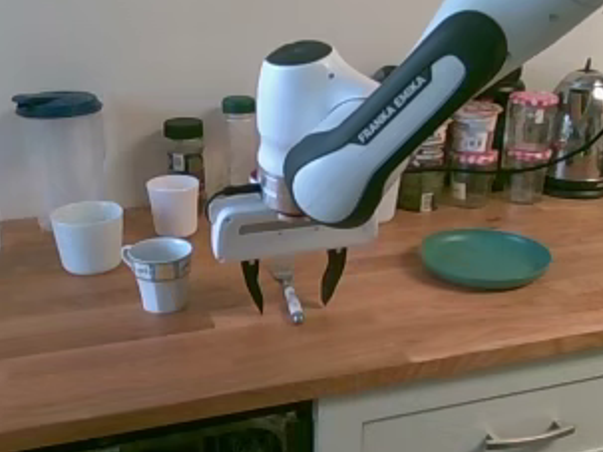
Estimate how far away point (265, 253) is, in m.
0.938
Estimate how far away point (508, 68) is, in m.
0.642
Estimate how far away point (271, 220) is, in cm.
90.9
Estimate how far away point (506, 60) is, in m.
0.633
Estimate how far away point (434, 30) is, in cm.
63.7
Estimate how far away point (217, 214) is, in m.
0.897
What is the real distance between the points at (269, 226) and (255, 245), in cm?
3.0
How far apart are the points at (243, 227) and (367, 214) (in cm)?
21.4
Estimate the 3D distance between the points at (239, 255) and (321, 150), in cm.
25.1
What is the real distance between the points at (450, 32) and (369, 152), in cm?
12.4
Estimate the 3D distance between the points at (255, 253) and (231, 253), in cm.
2.9
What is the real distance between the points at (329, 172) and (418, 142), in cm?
8.7
